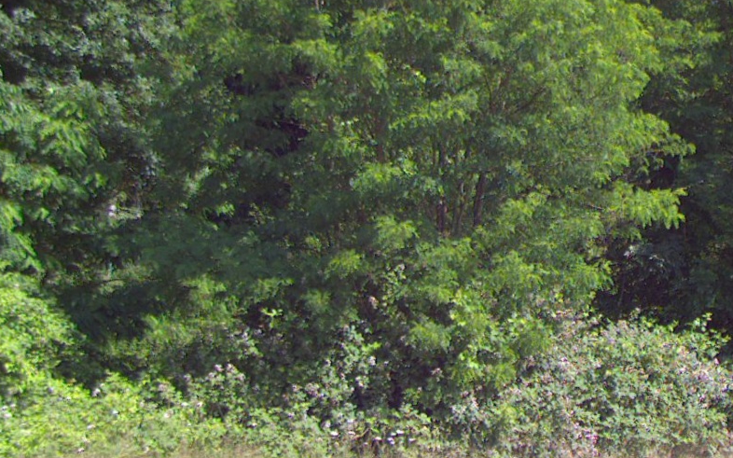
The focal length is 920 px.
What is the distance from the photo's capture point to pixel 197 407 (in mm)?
12746

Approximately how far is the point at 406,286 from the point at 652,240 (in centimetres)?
632

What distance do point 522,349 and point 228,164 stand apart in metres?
6.16

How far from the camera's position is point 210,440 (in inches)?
465

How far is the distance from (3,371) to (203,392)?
9.34ft

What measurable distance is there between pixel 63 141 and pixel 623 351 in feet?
32.7

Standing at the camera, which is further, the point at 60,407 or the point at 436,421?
the point at 60,407

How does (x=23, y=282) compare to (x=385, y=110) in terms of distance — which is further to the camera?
(x=23, y=282)

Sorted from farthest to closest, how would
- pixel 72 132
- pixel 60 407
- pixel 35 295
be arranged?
pixel 72 132
pixel 35 295
pixel 60 407

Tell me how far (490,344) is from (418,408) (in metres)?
1.33

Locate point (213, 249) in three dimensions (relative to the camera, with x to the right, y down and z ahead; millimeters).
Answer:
(-2048, 278, 12608)

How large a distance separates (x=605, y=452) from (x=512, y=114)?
16.1ft

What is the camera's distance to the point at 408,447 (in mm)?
11075

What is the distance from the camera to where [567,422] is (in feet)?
39.3

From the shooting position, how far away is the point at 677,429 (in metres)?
12.2

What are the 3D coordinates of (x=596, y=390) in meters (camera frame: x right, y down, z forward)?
(3.22, 2.16, 12.53)

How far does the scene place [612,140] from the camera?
46.4 ft

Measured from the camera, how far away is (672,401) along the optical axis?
13091 mm

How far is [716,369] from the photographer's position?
14474 mm

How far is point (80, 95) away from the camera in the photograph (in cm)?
1695

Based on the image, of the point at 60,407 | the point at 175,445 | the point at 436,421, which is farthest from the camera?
the point at 60,407

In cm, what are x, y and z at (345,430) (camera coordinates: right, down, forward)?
(-26, 252, 1180)
